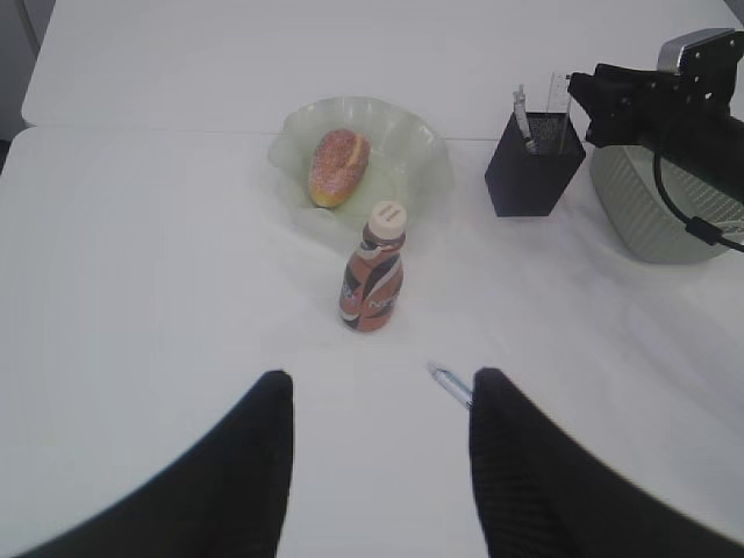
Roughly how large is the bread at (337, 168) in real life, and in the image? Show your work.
True size ≈ 9.8 cm
Edge pixels: (324, 207), (350, 130)
Size in pixels = √((350 - 324)² + (207 - 130)²) = 81 px
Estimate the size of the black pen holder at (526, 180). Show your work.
True size ≈ 13.2 cm
Edge pixels: (508, 215), (559, 113)
Size in pixels = √((559 - 508)² + (215 - 113)²) = 114 px
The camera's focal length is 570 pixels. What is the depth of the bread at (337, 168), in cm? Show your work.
Depth = focal length × true size / size in pixels = 570 × 9.8 / 81 = 69.0 cm
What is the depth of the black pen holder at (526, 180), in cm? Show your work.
Depth = focal length × true size / size in pixels = 570 × 13.2 / 114 = 66.0 cm
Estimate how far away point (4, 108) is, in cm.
142.0
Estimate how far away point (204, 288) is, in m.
0.60
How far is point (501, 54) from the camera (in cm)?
91.8
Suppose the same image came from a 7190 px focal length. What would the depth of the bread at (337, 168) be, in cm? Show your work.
Depth = focal length × true size / size in pixels = 7190 × 9.8 / 81 = 869.9 cm
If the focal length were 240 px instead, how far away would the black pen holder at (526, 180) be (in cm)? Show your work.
Depth = focal length × true size / size in pixels = 240 × 13.2 / 114 = 27.8 cm
